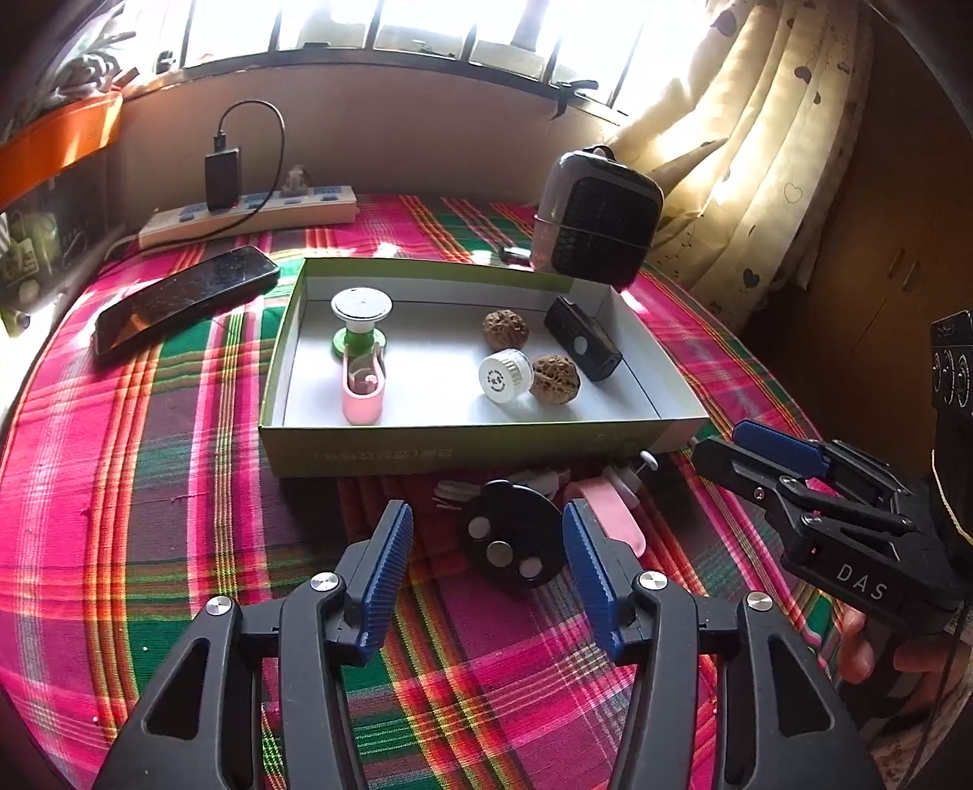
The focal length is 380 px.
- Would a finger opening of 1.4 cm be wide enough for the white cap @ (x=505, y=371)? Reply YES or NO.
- NO
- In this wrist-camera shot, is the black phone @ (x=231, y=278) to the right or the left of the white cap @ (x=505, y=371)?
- left
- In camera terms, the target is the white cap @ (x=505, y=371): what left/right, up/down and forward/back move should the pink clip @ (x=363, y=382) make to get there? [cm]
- right 7.1 cm, up 0.7 cm and forward 1.8 cm
